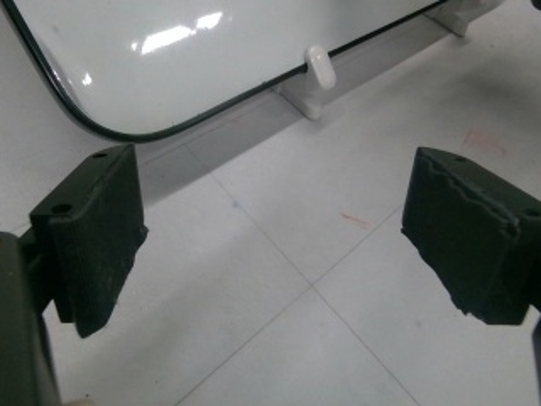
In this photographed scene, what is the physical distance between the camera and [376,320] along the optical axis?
155mm

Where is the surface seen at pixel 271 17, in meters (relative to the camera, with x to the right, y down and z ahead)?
(0.000, -0.087, 0.173)

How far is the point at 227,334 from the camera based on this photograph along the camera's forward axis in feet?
0.458

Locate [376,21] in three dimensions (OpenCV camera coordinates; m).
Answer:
(0.061, -0.105, 0.214)

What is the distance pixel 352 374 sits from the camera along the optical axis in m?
0.141

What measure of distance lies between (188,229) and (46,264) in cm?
8.7

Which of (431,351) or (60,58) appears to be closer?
(60,58)

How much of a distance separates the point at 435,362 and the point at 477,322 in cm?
3.0

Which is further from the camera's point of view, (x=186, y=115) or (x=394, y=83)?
(x=394, y=83)

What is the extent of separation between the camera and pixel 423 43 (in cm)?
27.8

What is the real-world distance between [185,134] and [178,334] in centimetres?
10.0

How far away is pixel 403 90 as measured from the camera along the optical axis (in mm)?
243

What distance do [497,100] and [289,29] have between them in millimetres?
167

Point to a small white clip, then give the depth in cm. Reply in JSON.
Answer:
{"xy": [320, 66], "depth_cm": 18.6}

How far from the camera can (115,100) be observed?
13.5 centimetres

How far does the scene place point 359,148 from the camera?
208 millimetres

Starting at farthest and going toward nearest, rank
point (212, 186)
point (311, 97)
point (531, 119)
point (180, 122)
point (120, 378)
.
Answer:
point (531, 119) → point (311, 97) → point (212, 186) → point (180, 122) → point (120, 378)

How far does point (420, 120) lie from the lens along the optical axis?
0.231m
